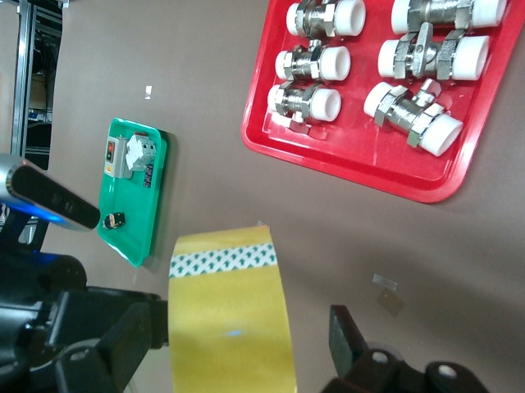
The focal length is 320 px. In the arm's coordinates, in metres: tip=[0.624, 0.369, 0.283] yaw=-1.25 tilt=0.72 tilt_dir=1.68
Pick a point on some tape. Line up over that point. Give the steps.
Tape: pixel (230, 328)
Going straight down, the gripper lands at: (243, 313)
Offset right in the image ≈ 0.005 m, after correcting for the viewing angle (in raw pixels, the point is left of the landing spot)
Offset up in the image ≈ -0.003 m
Image right, in the arm's axes = (cos(yaw), sin(yaw)) = (cos(-1.25), sin(-1.25)) = (0.315, -0.949)
Image up, in the arm's axes = (-sin(yaw), cos(yaw)) = (0.949, 0.315)
Move = offset right · image right + offset up · image up = 0.005 · (0.315, -0.949) + (-0.003) · (0.949, 0.315) = (-0.001, -0.006) m
Target = tip + move = (0.624, 0.369) + (-0.001, -0.006) = (0.623, 0.363) m
Length of the move = √((-0.001)² + (-0.006)²) = 0.006 m
Lined up already (within 0.02 m)? 0.006 < 0.02, so yes
